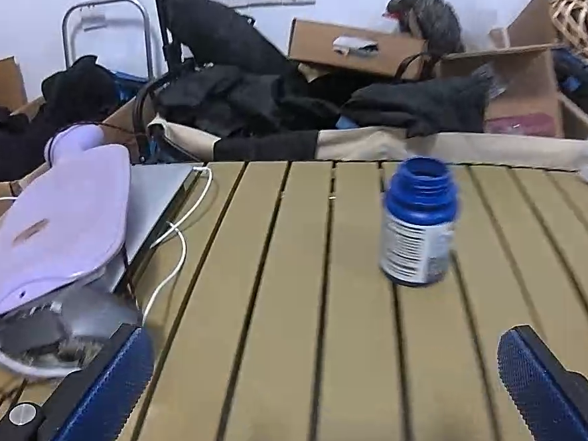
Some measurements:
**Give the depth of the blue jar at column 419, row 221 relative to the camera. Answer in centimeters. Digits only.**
30.2

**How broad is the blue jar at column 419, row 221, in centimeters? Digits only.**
5.7

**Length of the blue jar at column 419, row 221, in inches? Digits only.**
4.2

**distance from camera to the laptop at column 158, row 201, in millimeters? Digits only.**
415

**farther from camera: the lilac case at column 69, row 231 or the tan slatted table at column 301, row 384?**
lilac case

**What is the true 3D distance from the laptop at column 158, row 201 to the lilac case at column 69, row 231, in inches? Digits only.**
4.8

